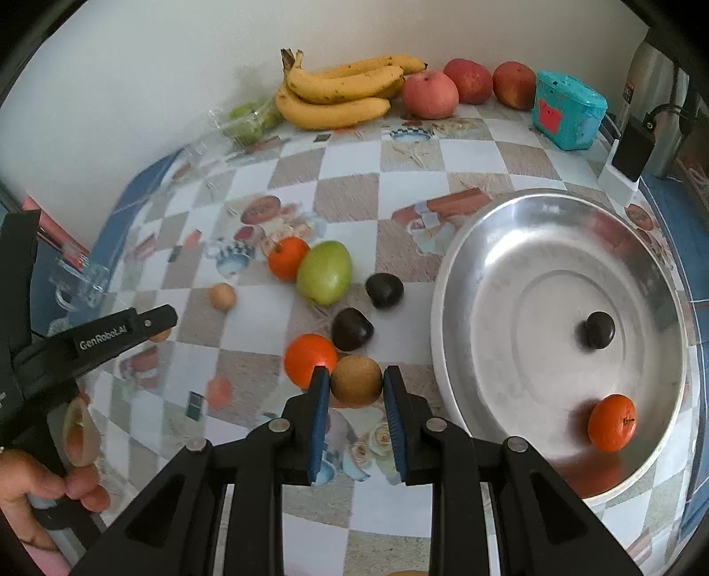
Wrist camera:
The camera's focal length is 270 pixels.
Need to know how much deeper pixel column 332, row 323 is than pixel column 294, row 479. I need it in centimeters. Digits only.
12.1
